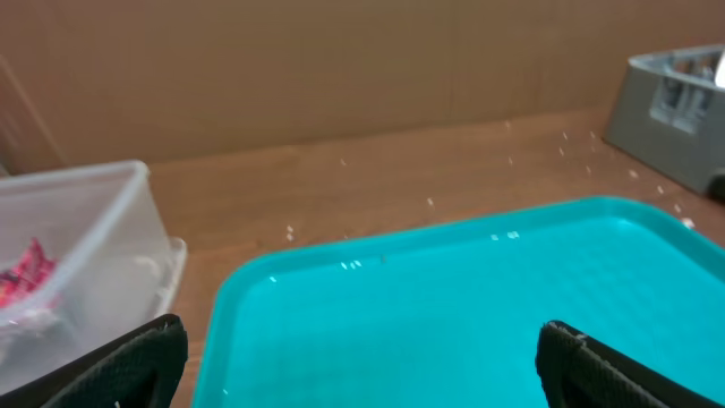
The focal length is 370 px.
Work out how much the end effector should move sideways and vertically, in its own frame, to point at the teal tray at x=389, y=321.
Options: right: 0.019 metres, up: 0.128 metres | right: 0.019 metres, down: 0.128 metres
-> right: 0.019 metres, down: 0.128 metres
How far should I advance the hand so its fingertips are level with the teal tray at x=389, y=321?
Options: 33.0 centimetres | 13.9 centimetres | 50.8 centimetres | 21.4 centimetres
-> 13.9 centimetres
